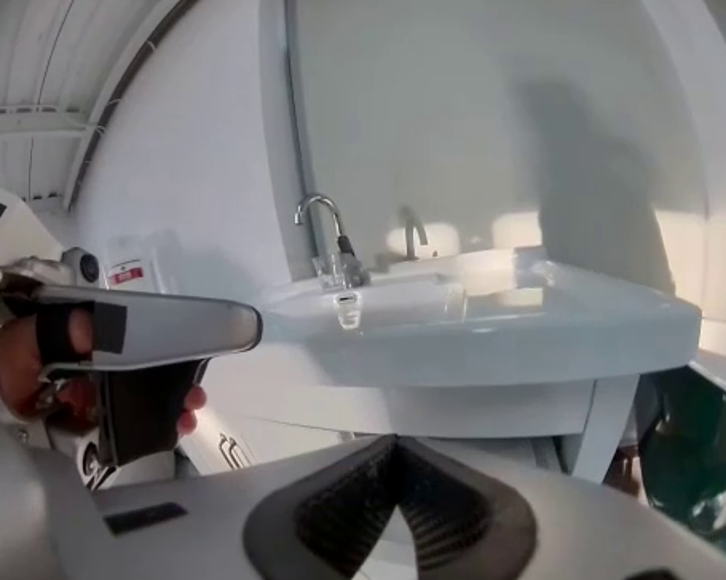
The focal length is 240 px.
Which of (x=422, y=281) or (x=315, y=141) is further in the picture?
(x=315, y=141)

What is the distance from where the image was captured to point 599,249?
525 mm

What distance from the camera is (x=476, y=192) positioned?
660 mm

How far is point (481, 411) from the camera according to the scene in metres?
0.20

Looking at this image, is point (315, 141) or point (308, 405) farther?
point (315, 141)

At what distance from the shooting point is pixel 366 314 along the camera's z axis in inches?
23.20

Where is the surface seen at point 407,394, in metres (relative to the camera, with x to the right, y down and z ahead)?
(0.043, 0.105, 0.225)

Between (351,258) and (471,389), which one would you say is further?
(351,258)

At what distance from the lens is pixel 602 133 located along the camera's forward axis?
0.46m

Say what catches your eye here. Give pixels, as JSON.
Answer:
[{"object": "sink", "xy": [495, 321]}]

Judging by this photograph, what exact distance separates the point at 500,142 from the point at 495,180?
12.1 cm

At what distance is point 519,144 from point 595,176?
25.4 centimetres

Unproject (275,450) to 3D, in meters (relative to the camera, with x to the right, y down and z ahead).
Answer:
(-0.157, 0.259, 0.350)

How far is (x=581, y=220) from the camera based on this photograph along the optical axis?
1.765 feet

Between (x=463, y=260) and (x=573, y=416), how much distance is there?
456 mm

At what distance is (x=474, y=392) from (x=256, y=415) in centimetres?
31.9

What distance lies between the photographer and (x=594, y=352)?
11.5cm

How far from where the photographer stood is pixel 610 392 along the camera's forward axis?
135mm
